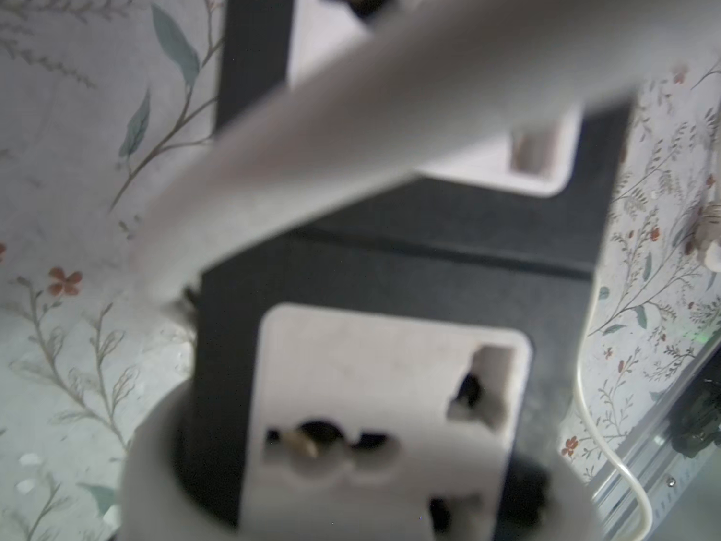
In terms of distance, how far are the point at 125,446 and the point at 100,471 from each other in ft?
0.046

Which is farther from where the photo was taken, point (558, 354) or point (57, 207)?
point (57, 207)

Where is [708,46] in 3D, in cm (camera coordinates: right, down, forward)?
(25.0, -15.1, 25.1)

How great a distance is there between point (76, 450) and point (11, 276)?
7.4 centimetres

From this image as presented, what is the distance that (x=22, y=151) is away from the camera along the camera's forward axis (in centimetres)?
10.6

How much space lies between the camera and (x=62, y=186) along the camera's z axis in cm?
11.3

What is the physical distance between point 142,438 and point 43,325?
0.103 meters

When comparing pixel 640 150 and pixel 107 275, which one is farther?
pixel 640 150

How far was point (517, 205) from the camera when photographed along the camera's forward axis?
51 millimetres

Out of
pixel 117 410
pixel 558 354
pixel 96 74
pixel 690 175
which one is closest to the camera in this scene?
pixel 558 354

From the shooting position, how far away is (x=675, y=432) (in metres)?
0.335

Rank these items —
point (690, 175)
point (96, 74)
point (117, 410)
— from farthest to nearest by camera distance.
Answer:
point (690, 175), point (117, 410), point (96, 74)

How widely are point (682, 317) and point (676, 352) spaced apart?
31 millimetres

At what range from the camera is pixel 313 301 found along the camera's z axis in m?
0.049

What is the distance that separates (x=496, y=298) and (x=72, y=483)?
18.8cm

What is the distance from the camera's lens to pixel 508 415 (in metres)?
0.057

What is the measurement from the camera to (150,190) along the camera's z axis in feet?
0.409

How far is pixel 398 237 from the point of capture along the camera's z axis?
49 millimetres

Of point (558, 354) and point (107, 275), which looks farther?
point (107, 275)

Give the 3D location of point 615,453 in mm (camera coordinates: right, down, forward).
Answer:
(221, 149, 300)

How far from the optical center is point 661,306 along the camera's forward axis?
0.287 meters

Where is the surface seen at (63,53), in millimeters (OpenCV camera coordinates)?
(-106, -73, 106)

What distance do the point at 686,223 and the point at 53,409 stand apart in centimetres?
42.6
